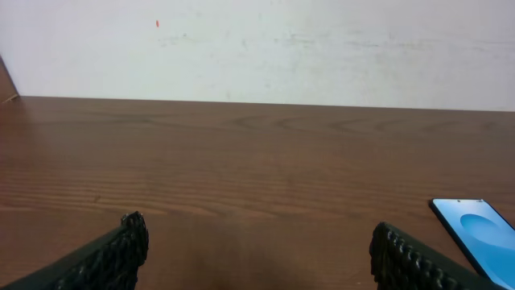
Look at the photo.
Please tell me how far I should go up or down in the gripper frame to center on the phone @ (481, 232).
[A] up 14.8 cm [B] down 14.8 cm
B
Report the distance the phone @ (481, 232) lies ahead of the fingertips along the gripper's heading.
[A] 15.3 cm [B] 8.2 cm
A
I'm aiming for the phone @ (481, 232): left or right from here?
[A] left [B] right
B
